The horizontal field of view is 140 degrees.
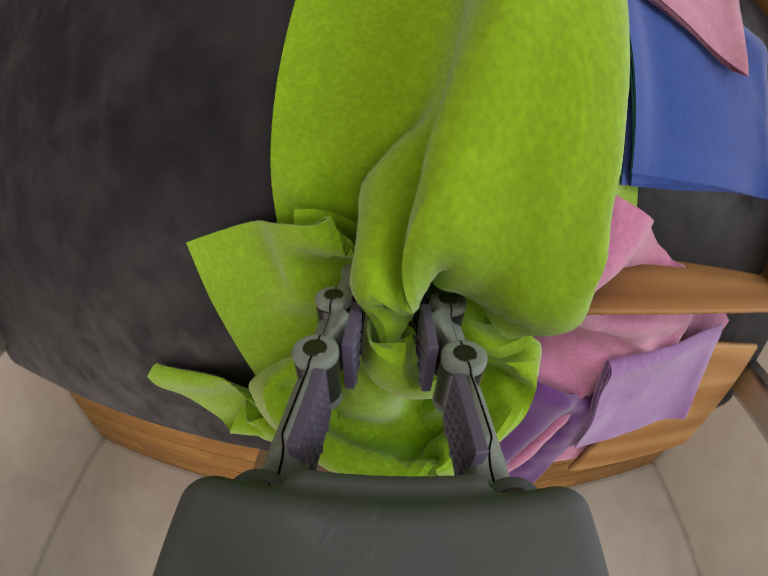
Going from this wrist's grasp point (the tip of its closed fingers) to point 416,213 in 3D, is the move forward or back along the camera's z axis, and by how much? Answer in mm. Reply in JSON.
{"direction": "back", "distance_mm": 58}

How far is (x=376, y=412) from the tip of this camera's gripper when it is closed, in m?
0.055

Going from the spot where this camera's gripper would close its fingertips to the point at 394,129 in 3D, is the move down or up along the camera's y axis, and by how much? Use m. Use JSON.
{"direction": "up", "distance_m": 0.075}

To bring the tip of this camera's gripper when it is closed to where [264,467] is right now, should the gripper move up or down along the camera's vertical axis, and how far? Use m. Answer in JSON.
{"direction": "down", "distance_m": 0.037}

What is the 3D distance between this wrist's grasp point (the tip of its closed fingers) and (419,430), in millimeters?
83

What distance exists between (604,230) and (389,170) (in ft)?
0.236

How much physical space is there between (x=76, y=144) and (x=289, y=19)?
16.0cm

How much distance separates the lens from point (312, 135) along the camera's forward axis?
12.5 cm

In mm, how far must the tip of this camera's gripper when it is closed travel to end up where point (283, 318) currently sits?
69

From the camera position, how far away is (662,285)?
11.2 cm

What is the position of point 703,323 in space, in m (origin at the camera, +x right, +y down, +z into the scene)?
(0.274, 0.030, 0.169)

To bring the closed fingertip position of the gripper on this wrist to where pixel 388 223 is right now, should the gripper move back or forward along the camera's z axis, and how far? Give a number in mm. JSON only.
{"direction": "back", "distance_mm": 41}

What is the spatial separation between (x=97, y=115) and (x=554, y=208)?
9.19 inches

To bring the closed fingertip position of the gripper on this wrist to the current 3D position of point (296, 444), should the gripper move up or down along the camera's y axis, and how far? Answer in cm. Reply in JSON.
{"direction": "down", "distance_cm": 3.0}

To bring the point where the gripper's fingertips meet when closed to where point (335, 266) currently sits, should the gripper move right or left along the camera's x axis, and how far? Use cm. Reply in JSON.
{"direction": "left", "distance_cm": 2.6}

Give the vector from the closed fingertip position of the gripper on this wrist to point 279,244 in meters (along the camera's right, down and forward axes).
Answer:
(-0.049, -0.026, -0.007)

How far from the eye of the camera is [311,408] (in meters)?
0.076

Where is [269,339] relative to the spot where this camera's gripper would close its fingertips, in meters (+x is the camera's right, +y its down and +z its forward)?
(-0.072, 0.024, 0.041)

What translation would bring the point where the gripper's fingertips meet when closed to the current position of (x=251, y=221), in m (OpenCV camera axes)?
(-0.068, -0.040, 0.002)

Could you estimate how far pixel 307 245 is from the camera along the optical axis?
12.8 cm
